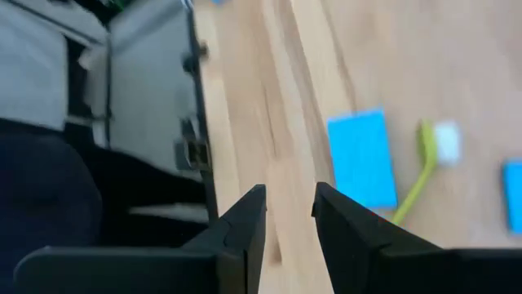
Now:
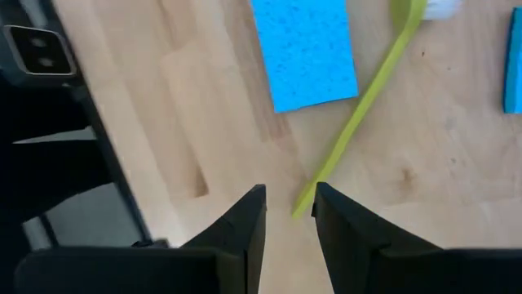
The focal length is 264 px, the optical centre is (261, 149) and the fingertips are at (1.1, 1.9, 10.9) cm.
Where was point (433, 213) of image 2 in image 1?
out of view
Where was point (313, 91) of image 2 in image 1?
[365, 193]
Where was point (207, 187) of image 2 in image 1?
[281, 256]
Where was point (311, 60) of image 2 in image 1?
[365, 175]
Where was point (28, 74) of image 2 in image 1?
[189, 163]
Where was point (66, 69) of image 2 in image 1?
[205, 163]
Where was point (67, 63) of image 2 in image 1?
[207, 159]
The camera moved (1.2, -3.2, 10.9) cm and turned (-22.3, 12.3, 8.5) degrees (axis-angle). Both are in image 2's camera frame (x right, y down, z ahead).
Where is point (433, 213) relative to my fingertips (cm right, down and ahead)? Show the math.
In image 1: out of view, so can't triangulate
Depth ≈ 19.0 cm
Right of the camera ≈ 12.5 cm
Down from the camera ≈ 4.7 cm
Offset = (right, down, depth) - fingertips = (12.5, 4.7, 19.0) - (1.1, 1.9, 10.9) = (11.4, 2.8, 8.1) cm
Between the fingers? no
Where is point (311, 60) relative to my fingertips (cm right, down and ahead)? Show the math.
In image 1: (365, 175)
Lens distortion: small
With the camera's turn undone = (365, 175) rotated by (22.3, -12.3, -8.5) degrees = (302, 60)
Shift in x = 302 - 311 = -9 px, too small to triangulate
Depth ≈ 18.2 cm
Right of the camera = (x - centre x) · depth / focal length = (311 - 261) · 18.2 / 264 = 3.4 cm
Down from the camera = (y - centre y) · depth / focal length = (60 - 149) · 18.2 / 264 = -6.1 cm
Offset = (right, down, depth) - fingertips = (3.4, -6.1, 18.2) - (1.1, 1.9, 10.9) = (2.3, -8.0, 7.3) cm
Between the fingers? no
